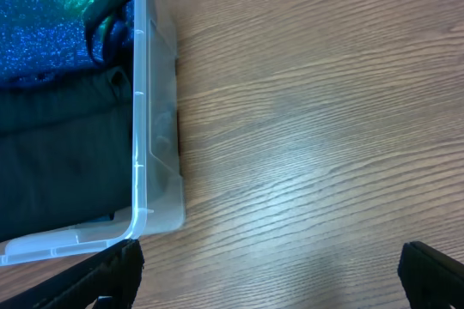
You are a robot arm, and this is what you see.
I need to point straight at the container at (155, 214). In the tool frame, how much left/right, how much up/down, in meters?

0.12 m left / 0.10 m down.

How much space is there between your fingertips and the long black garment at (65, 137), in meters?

Approx. 0.33 m.

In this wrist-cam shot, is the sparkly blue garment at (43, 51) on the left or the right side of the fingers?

Left.

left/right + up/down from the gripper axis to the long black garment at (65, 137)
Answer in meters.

0.24 m left / 0.05 m down.

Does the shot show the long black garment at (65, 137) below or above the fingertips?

Above.

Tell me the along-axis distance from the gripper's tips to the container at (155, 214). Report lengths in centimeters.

Approx. 16 cm.

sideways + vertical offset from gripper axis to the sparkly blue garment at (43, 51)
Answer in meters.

0.25 m left / 0.05 m up.

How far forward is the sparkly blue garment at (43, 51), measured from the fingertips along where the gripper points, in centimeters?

Approx. 25 cm.

